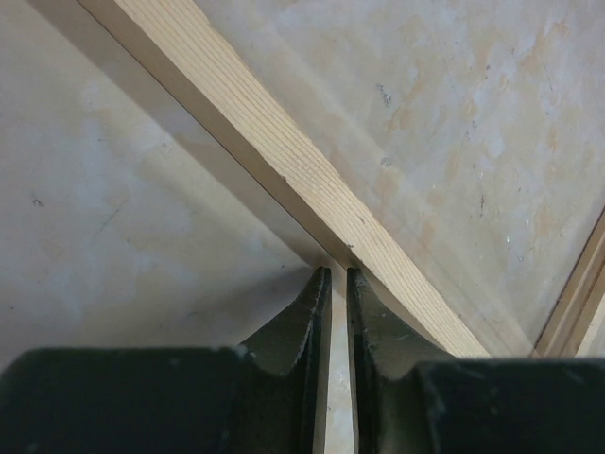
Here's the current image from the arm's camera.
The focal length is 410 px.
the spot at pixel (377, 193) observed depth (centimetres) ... 16
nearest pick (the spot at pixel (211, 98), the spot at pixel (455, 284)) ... spot at pixel (211, 98)
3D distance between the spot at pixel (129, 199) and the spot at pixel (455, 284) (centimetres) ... 15
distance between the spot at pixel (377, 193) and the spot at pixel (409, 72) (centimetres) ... 5
